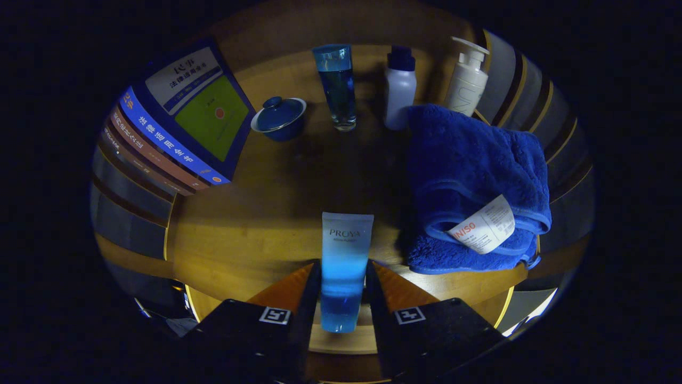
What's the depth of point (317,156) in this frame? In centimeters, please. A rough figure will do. 22 cm.
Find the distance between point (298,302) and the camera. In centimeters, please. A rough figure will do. It's about 8 cm away.
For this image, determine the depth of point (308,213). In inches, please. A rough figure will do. It's 8 in away.
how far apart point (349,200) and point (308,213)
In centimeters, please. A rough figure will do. 5 cm or so.
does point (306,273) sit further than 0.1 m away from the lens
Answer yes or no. yes
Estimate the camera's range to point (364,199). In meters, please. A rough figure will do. 0.19 m.
